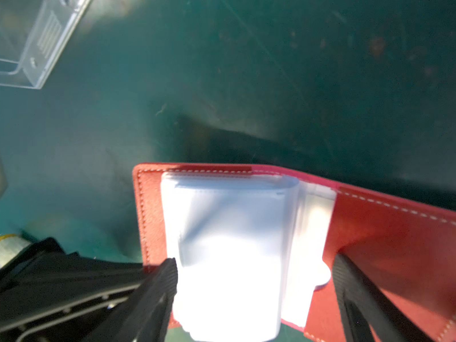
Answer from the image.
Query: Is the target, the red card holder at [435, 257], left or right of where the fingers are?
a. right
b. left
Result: a. right
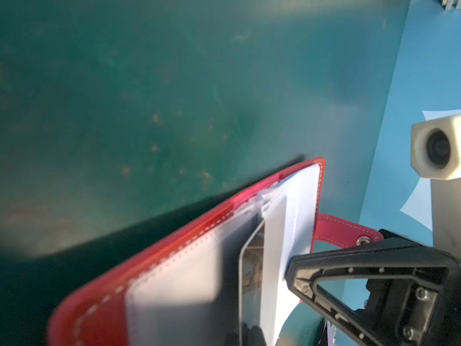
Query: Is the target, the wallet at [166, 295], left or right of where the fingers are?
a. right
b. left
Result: b. left
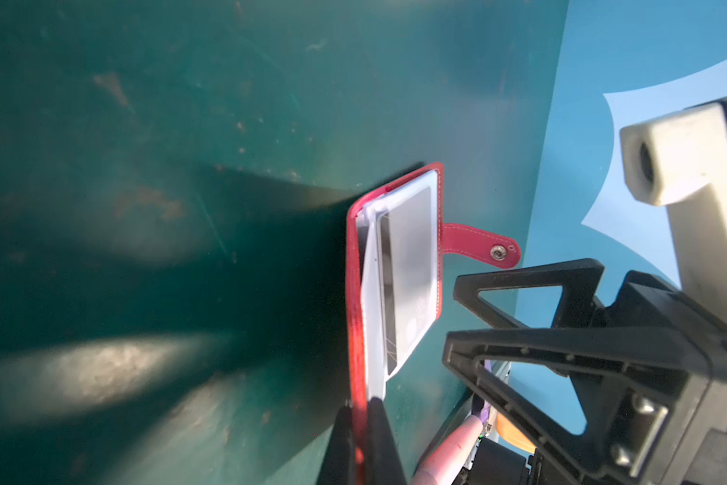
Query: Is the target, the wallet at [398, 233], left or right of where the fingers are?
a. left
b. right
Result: b. right
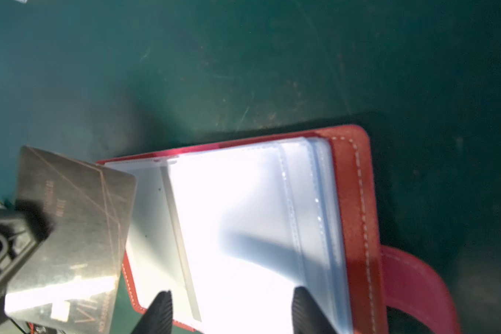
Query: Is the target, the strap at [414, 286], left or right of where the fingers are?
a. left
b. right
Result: b. right
